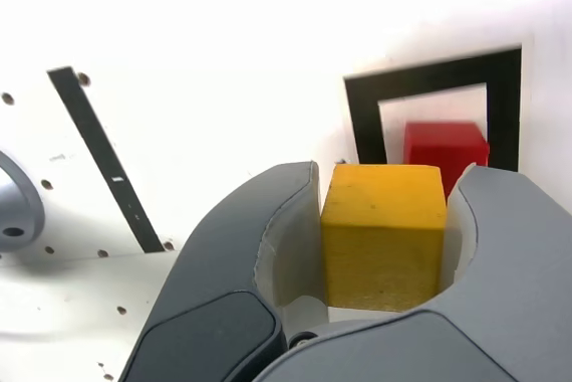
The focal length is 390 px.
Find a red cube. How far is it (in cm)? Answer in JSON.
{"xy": [449, 146], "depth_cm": 20.4}
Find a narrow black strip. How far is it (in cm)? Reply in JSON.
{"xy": [63, 78], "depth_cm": 25.6}
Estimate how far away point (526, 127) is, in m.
0.23
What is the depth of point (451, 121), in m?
0.23
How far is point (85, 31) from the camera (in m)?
0.24
